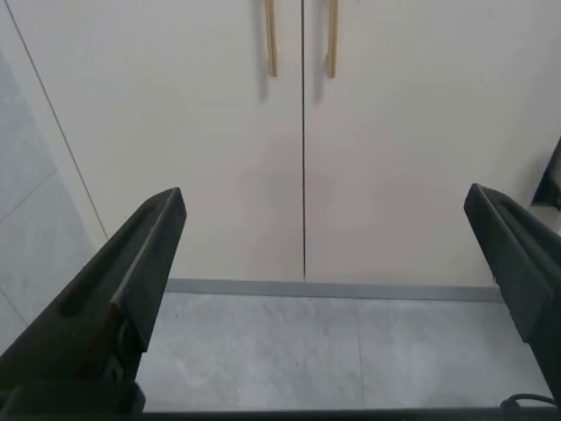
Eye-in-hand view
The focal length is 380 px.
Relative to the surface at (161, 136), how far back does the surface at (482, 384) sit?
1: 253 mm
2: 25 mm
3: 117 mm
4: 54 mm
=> 3
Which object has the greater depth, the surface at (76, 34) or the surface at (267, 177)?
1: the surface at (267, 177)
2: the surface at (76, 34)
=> 1
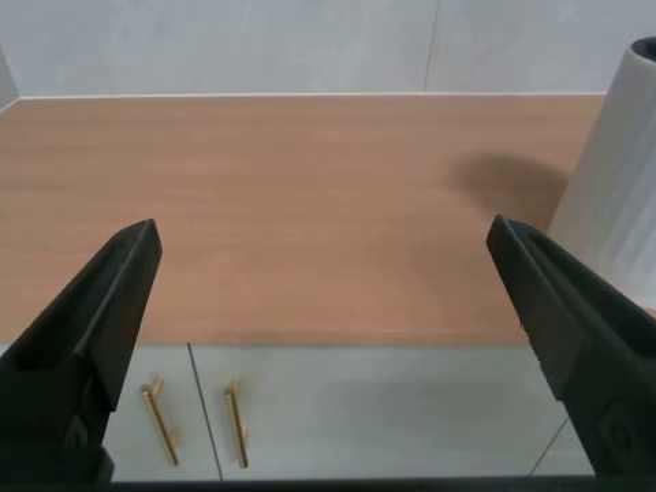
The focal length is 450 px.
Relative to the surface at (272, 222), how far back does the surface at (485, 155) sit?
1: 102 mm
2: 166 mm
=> 2
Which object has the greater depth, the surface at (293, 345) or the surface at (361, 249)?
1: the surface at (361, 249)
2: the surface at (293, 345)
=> 1
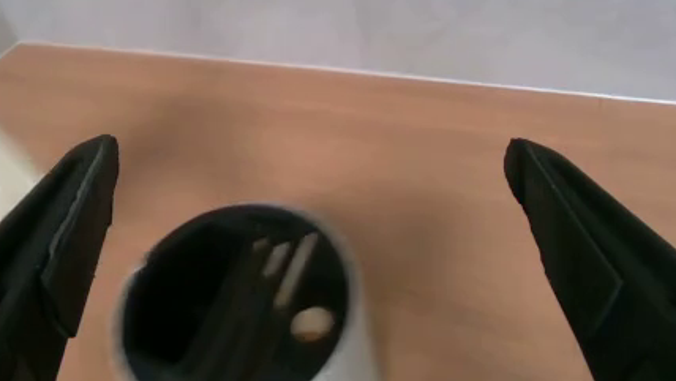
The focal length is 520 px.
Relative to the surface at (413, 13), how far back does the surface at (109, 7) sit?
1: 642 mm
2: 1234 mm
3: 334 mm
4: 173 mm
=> 4
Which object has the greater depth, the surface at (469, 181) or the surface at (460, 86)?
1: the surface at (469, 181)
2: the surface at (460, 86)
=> 2
